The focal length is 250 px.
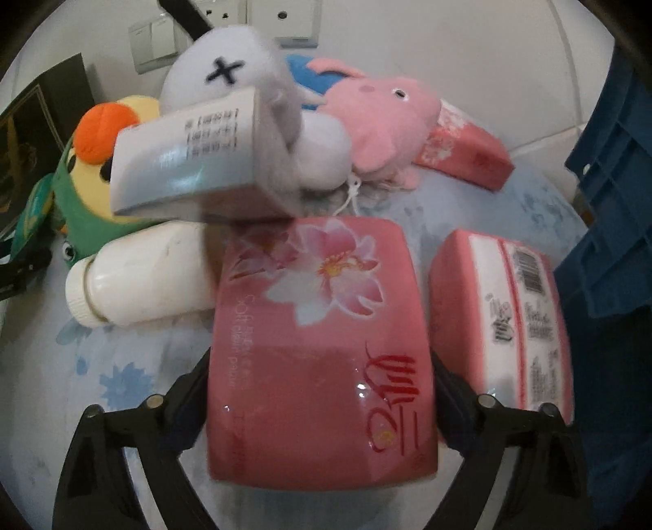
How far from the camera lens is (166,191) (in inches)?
1.65

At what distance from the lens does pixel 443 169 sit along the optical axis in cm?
22.2

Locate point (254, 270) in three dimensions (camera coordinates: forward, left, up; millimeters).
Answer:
(98, 26, 3)

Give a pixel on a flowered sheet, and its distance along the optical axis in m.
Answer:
(122, 383), 0.109 m

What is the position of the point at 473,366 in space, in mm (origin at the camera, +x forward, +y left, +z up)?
(88, -65, -38)

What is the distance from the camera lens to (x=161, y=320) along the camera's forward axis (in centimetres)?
13.2

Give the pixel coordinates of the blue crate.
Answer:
(611,184)

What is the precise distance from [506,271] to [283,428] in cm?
12.8

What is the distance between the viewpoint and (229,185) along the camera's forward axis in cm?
4.3

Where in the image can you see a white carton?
(192, 159)

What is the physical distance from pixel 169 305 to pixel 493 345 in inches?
5.97

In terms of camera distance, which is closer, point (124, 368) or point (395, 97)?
point (124, 368)

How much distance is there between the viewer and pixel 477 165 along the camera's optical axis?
0.205 metres

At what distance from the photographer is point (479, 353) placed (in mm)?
89

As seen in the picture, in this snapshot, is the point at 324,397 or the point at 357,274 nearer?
the point at 324,397

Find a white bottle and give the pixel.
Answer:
(143, 281)

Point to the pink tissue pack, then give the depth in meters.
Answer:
(322,347), 0.084 meters

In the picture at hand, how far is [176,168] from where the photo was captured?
1.61 inches

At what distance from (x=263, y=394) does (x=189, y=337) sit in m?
0.080

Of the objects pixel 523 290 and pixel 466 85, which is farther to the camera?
pixel 466 85

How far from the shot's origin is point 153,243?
0.336ft

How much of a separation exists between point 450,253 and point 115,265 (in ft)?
0.597
